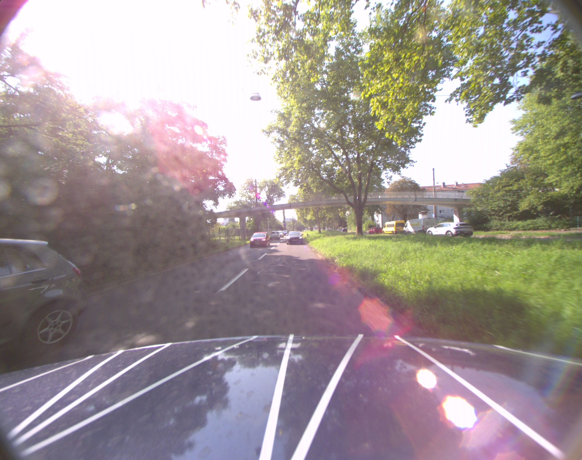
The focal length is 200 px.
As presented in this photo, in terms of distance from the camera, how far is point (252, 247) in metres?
19.8

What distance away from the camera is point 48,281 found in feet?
9.28

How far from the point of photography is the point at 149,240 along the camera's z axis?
27.9 feet

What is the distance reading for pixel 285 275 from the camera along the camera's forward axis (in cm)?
763

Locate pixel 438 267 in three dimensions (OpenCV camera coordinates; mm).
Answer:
(4091, 969, 5701)

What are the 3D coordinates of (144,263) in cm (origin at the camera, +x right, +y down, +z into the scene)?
(-601, 127, 832)

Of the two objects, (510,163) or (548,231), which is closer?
(548,231)

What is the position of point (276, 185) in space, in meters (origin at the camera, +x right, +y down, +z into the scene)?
(-2.80, -8.45, 37.24)

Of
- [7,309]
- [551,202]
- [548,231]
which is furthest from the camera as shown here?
[551,202]

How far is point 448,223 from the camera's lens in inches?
1602

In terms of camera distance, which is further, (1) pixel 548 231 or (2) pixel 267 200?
(2) pixel 267 200

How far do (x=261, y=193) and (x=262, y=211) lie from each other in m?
9.21

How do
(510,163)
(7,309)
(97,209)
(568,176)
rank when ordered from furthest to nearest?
(510,163)
(568,176)
(97,209)
(7,309)

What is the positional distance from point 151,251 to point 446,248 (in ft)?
40.3

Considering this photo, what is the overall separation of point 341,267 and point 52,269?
22.5 ft

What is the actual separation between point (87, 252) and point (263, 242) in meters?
14.1

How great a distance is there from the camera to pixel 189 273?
8.41m

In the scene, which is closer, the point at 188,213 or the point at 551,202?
the point at 188,213

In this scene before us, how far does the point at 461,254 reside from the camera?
7.37 metres

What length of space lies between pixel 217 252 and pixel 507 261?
1503 cm

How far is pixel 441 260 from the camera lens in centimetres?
630

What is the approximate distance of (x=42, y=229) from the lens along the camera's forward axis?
5036 millimetres

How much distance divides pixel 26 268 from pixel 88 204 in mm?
4104
